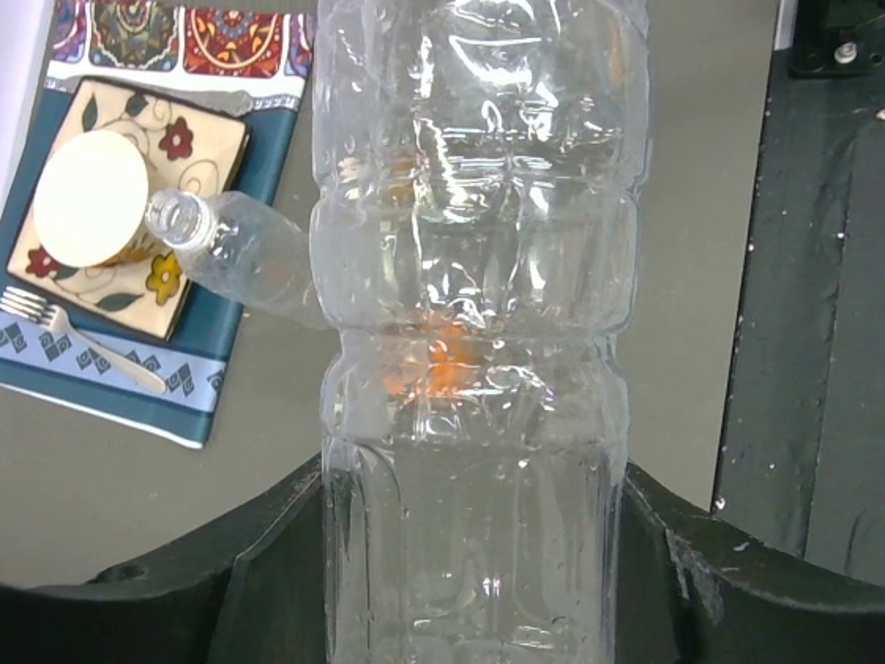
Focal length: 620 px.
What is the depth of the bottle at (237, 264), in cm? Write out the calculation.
Real span ≈ 6.1 cm
Endpoints: (222, 296), (265, 206)
Span in the image = √((265 - 222)² + (296 - 206)²) = 100 px
Depth = focal length · real span / span in the image = 620 · 6.1 / 100 = 37.8 cm
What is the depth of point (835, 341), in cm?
42.2
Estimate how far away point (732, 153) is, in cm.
45.7
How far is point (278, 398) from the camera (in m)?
0.529
